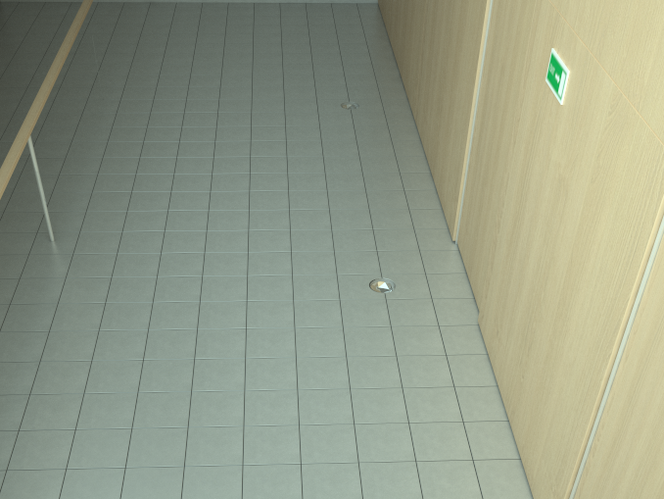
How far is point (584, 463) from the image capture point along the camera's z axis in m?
3.66

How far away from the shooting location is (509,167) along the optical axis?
5.07 metres

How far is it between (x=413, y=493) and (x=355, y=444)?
0.49 metres

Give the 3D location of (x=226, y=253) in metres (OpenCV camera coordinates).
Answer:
(-0.79, 0.04, 6.40)

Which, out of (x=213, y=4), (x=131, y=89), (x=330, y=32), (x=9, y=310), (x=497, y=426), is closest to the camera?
(x=497, y=426)

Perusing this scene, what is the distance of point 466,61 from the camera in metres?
6.31

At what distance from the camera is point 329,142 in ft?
26.6

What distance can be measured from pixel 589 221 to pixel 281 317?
8.20 feet

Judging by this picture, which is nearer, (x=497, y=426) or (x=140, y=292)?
(x=497, y=426)

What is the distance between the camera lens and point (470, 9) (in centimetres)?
624

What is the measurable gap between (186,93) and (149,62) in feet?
3.23

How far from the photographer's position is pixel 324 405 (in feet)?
16.2

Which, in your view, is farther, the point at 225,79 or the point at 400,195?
the point at 225,79

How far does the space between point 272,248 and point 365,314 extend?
1077mm

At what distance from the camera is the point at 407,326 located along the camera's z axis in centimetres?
564

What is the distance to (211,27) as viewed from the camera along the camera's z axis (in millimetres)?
10740

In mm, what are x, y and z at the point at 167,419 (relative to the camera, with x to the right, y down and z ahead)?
(-963, 971, 4786)

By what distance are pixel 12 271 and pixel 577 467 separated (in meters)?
4.27

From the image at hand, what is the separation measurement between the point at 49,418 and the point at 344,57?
20.6ft

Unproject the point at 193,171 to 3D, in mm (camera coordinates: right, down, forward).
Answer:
(-1193, -637, 7548)

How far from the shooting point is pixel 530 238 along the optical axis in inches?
181

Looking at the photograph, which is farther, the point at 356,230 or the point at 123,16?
the point at 123,16

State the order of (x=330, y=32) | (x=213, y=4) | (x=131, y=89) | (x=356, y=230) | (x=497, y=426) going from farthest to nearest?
(x=213, y=4)
(x=330, y=32)
(x=131, y=89)
(x=356, y=230)
(x=497, y=426)
